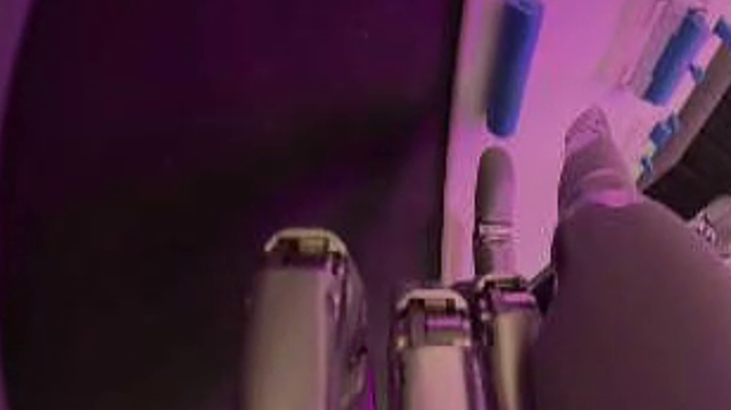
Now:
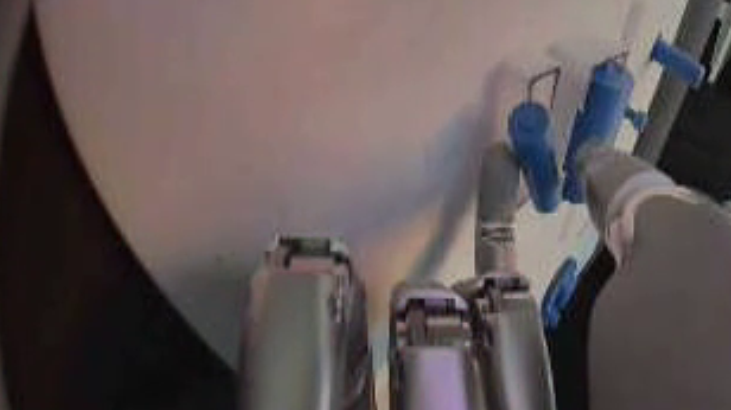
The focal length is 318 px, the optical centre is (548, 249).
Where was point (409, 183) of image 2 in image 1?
[578, 24]
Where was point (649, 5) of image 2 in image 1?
out of view
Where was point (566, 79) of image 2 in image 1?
[671, 7]
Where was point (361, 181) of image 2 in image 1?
[564, 2]
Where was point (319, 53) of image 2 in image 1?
out of view
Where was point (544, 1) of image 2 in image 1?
out of view
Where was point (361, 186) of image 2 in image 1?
[563, 5]
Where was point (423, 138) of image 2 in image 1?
[595, 0]
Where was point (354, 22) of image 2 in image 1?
out of view
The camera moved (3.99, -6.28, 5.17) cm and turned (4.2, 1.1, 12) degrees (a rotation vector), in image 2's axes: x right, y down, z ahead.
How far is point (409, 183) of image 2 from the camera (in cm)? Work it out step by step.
Same point in image 1: (578, 24)
Lens distortion: too large to triangulate
Depth by eye ≈ 9.8 cm
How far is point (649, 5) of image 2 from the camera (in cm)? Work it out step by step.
Same point in image 1: out of view, so can't triangulate
Depth by eye ≈ 19.2 cm
